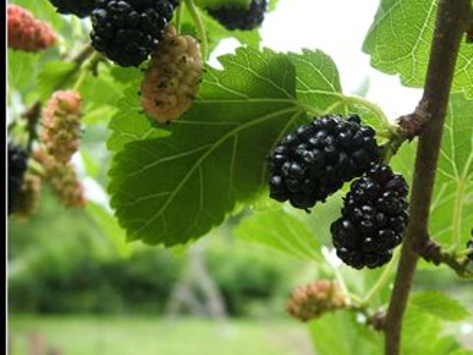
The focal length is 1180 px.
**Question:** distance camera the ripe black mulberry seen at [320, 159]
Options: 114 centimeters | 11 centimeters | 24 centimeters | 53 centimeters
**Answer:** 24 centimeters

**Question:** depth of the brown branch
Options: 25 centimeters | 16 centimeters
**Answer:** 25 centimeters

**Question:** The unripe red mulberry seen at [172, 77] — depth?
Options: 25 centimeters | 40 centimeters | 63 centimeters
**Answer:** 25 centimeters

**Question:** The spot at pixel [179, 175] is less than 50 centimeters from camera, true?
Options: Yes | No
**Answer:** Yes

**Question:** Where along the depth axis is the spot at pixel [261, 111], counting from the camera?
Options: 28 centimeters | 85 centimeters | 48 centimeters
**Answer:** 28 centimeters

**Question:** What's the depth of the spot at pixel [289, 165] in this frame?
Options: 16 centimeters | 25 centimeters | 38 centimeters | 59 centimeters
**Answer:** 25 centimeters

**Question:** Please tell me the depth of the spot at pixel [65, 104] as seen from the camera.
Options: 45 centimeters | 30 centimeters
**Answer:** 30 centimeters

